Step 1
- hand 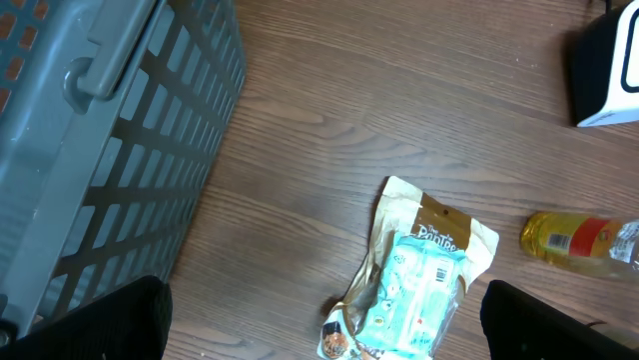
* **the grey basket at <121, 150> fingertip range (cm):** 13.8
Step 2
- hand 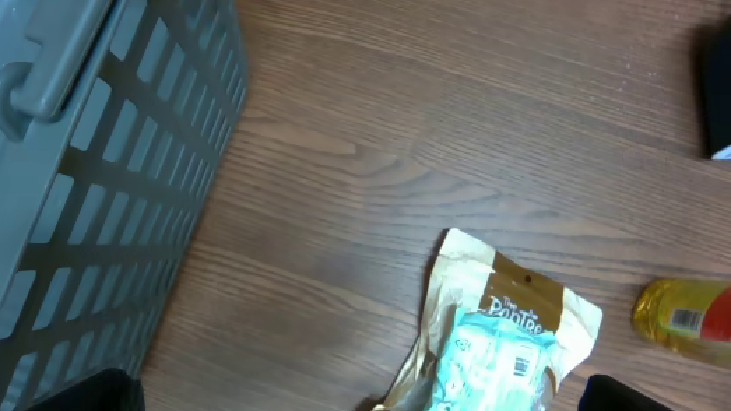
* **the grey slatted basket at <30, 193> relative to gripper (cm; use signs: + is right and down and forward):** (-9.9, -2.2, 6.0)
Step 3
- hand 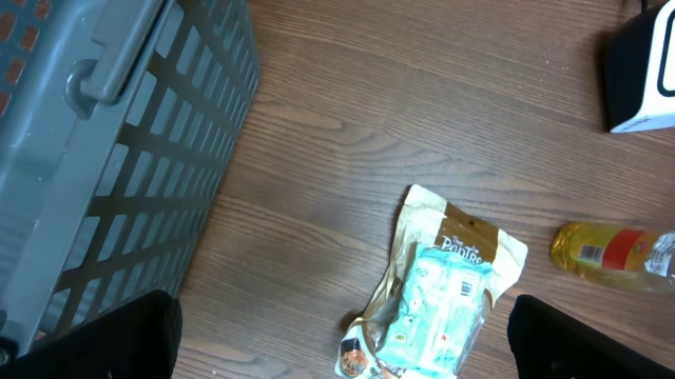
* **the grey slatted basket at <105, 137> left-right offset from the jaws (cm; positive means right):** -9.5
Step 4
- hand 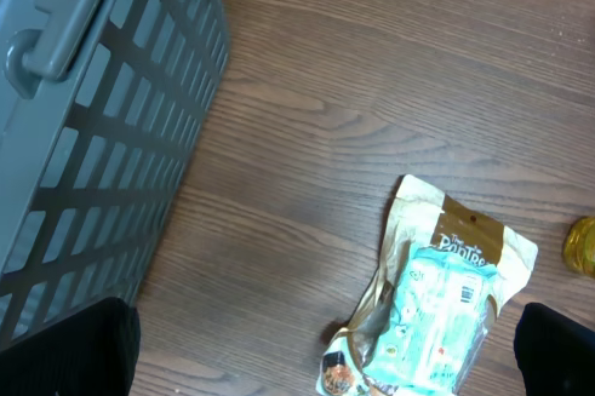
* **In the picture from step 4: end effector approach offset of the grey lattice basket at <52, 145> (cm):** 6.1
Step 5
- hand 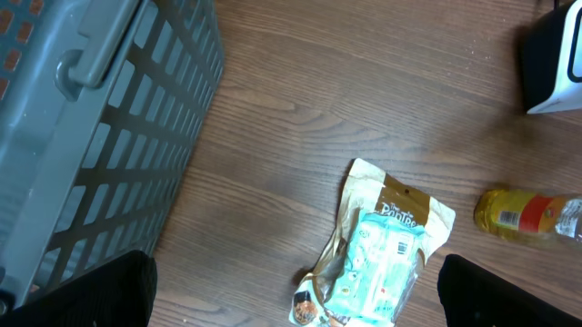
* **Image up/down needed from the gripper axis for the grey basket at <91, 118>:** up
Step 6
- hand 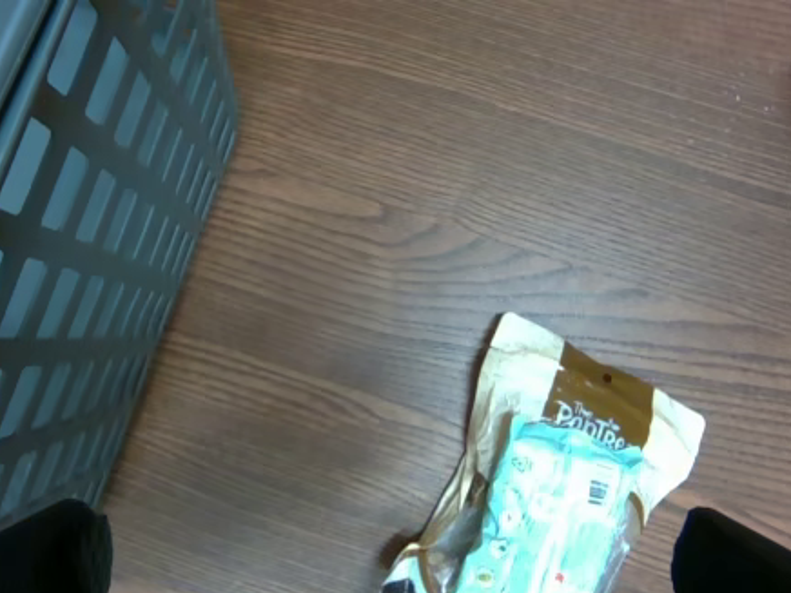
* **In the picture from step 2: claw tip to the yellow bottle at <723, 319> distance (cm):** 33.7
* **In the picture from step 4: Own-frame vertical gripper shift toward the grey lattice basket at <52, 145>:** up
